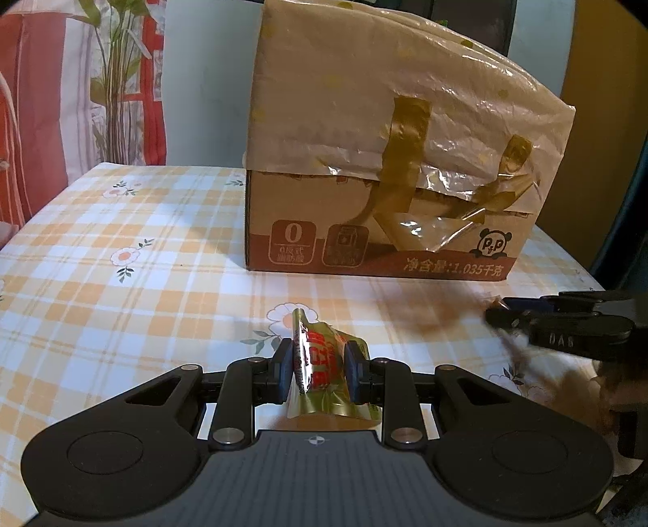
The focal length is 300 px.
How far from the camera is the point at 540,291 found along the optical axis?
1.015ft

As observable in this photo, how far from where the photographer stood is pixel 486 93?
0.569ft

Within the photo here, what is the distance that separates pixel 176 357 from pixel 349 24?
0.24m

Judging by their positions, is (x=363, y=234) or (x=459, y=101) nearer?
(x=459, y=101)

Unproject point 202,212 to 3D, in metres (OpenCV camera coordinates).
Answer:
(-0.135, -0.074, 0.332)

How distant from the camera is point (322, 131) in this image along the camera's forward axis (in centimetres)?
19.0

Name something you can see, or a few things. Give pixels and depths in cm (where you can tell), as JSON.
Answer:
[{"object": "table", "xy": [122, 284], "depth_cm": 21.9}, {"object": "packet", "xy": [320, 365], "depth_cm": 13.0}, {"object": "plant", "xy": [118, 81], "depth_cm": 43.4}, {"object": "bag", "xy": [405, 122], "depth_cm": 18.9}, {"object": "box", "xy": [385, 227]}]

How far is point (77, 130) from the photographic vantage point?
0.37m

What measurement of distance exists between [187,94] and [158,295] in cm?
106.4

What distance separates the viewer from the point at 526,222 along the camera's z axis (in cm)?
26.0

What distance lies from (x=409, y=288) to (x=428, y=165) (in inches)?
4.58

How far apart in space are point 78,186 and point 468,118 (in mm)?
525

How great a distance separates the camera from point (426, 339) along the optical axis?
0.746ft

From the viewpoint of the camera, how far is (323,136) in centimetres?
19.2

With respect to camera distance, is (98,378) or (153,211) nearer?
(98,378)

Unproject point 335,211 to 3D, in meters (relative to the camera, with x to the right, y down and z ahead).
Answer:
(0.013, -0.049, 0.231)

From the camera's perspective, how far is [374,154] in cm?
20.4

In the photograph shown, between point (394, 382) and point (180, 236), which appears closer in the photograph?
point (394, 382)
